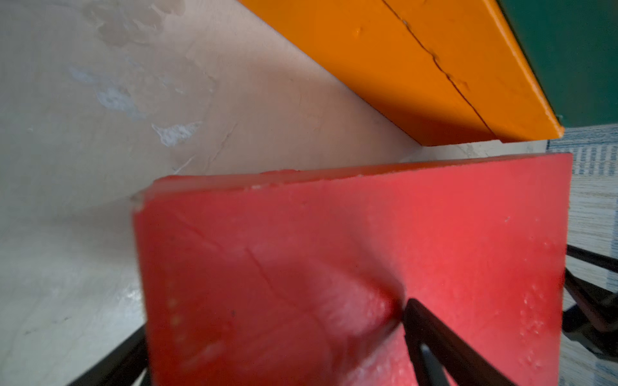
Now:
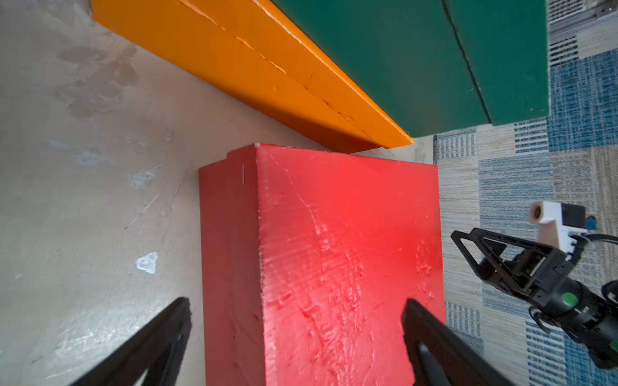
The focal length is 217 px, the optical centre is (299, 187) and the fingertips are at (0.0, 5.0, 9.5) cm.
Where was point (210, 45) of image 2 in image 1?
out of view
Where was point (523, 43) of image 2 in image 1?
out of view
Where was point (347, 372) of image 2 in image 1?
out of view
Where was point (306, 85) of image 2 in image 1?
[410, 21]
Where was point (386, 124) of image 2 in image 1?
[527, 97]
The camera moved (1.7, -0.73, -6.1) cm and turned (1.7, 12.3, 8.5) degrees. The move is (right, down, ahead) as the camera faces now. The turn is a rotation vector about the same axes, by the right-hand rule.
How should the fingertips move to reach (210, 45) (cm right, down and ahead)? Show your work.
In image 1: out of view, so can't triangulate
Depth ≈ 17.6 cm
Right of the camera ≈ -7.2 cm
Down from the camera ≈ -10.8 cm
From the fingertips = (right, down, depth) - fingertips = (-7.2, -10.8, 17.6) - (0.0, 5.0, 9.5) = (-7.2, -15.8, 8.1) cm
Between the fingers? no
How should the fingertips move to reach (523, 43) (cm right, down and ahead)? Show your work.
In image 1: out of view, so can't triangulate
Depth ≈ 13.6 cm
Right of the camera ≈ 14.2 cm
Down from the camera ≈ -8.5 cm
From the fingertips = (right, down, depth) - fingertips = (14.2, -8.5, 13.6) - (0.0, 5.0, 9.5) = (14.2, -13.5, 4.1) cm
Between the fingers? no
